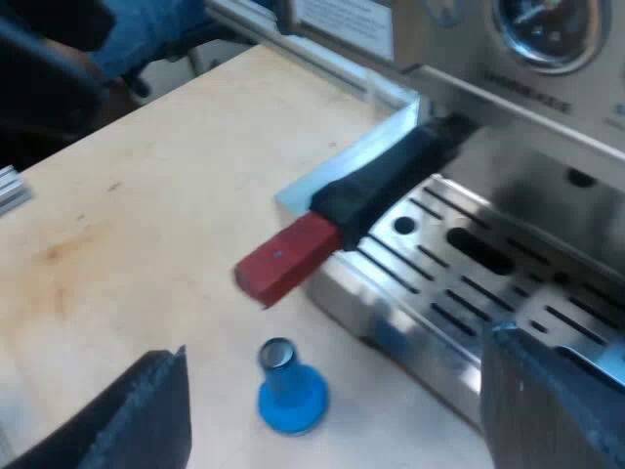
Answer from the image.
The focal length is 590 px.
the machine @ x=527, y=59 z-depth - 221 mm.
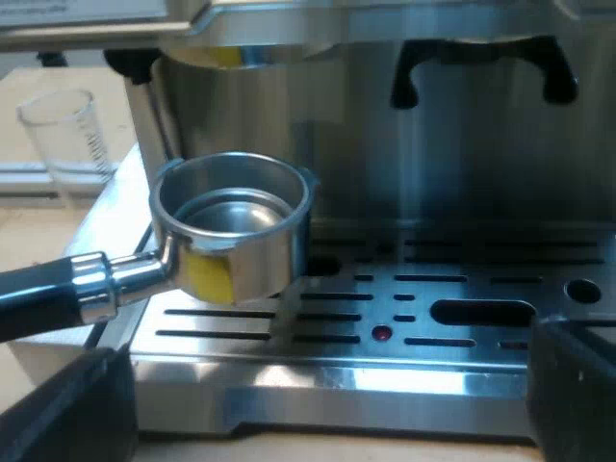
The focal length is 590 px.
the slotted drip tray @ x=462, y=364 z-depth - 303 mm.
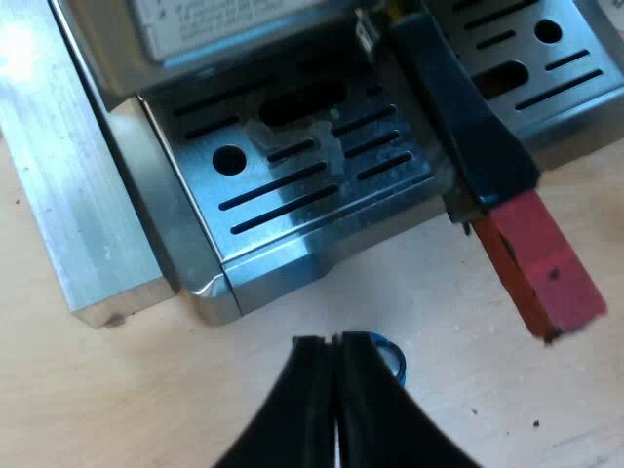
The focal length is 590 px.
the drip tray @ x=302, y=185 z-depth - 338 mm.
